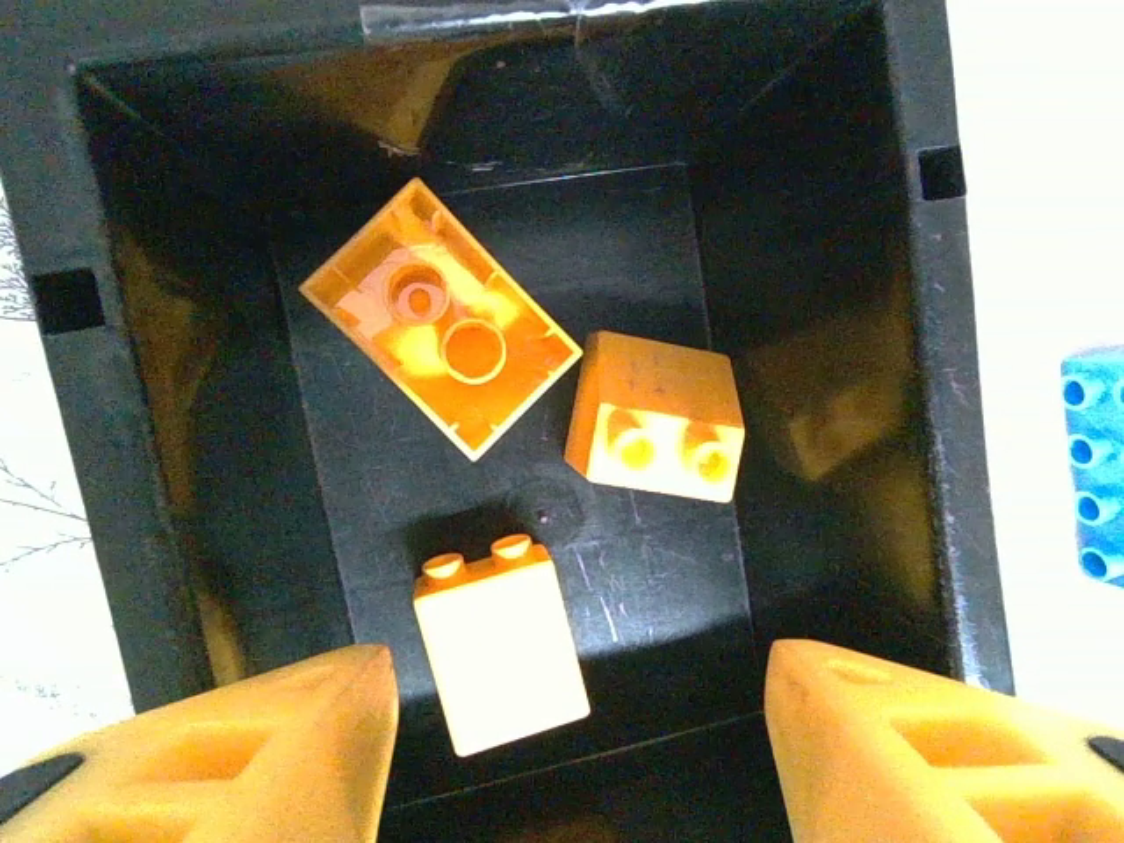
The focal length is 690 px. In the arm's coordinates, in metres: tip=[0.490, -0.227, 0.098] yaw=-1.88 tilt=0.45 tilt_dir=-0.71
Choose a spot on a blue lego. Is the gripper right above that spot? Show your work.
Blue lego: pixel (1091, 373)
Spot straight below the gripper: (531, 569)
Error right in the picture ≈ 0.149 m
Error up in the picture ≈ 0.041 m
Picture right, in the arm's axes = (cos(yaw), sin(yaw)) = (cos(-1.88), sin(-1.88)) = (-0.304, -0.953)
Picture up, in the arm's axes = (-sin(yaw), cos(yaw)) = (0.953, -0.304)
Move = error right · picture right + error up · picture up = 0.149 · (-0.304, -0.953) + 0.041 · (0.953, -0.304) = (-0.006, -0.154) m
Goal = tip + move = (0.490, -0.227) + (-0.006, -0.154) = (0.484, -0.381) m
Length of the move = √((-0.006)² + (-0.154)²) = 0.154 m
Lined up (within 0.02 m)? 0.154 ≥ 0.02, so no
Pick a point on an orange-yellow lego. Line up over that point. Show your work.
Orange-yellow lego: pixel (415, 290)
Spot straight below the gripper: (531, 569)
Error right in the picture ≈ -0.022 m
Error up in the picture ≈ 0.060 m
Picture right, in the arm's axes = (cos(yaw), sin(yaw)) = (cos(-1.88), sin(-1.88)) = (-0.304, -0.953)
Picture up, in the arm's axes = (-sin(yaw), cos(yaw)) = (0.953, -0.304)
Move = error right · picture right + error up · picture up = -0.022 · (-0.304, -0.953) + 0.060 · (0.953, -0.304) = (0.064, 0.003) m
Goal = tip + move = (0.490, -0.227) + (0.064, 0.003) = (0.554, -0.224) m
Length of the move = √(0.064² + 0.003²) = 0.064 m
Lined up already (within 0.02 m)? 0.064 ≥ 0.02, so no
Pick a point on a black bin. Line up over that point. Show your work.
Black bin: pixel (724, 176)
Spot straight below the gripper: (531, 569)
Error right in the picture ≈ 0.043 m
Error up in the picture ≈ 0.085 m
Picture right, in the arm's axes = (cos(yaw), sin(yaw)) = (cos(-1.88), sin(-1.88)) = (-0.304, -0.953)
Picture up, in the arm's axes = (-sin(yaw), cos(yaw)) = (0.953, -0.304)
Move = error right · picture right + error up · picture up = 0.043 · (-0.304, -0.953) + 0.085 · (0.953, -0.304) = (0.068, -0.067) m
Goal = tip + move = (0.490, -0.227) + (0.068, -0.067) = (0.558, -0.294) m
Length of the move = √(0.068² + (-0.067)²) = 0.095 m
Lined up already (within 0.02 m)? 0.095 ≥ 0.02, so no
